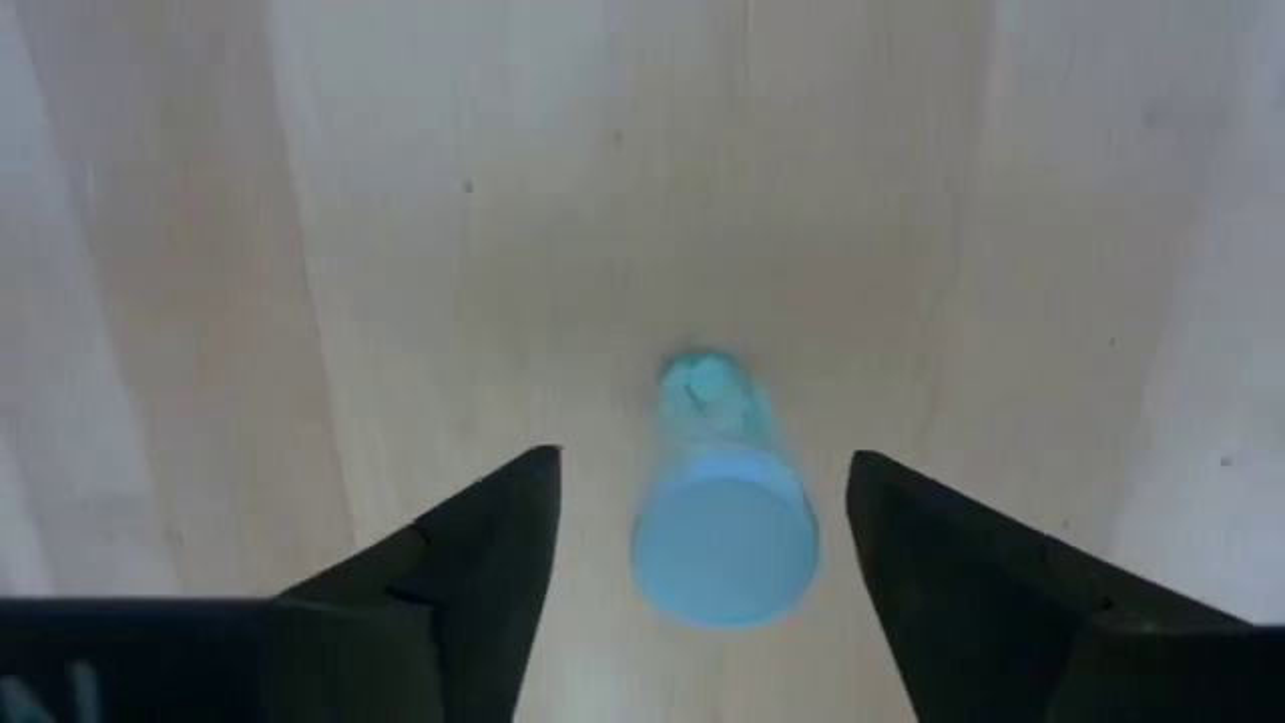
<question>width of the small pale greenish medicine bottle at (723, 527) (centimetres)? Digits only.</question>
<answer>2.1</answer>
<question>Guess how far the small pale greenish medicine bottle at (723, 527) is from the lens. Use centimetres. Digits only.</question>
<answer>8.8</answer>
